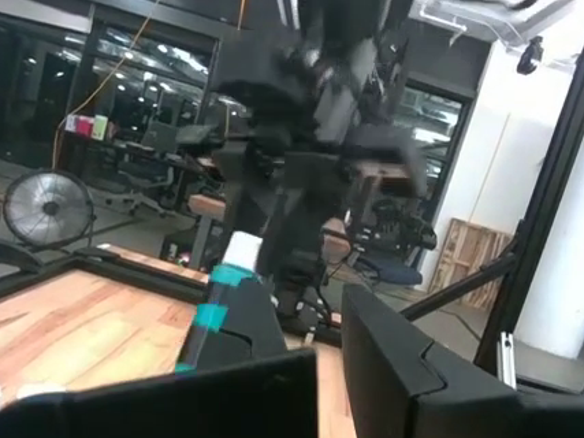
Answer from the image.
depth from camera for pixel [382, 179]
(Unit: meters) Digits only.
0.29

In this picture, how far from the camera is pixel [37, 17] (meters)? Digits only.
4.55

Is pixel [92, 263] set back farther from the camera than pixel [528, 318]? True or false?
False.

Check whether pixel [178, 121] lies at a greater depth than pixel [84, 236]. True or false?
True.

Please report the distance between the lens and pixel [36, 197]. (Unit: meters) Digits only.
3.08

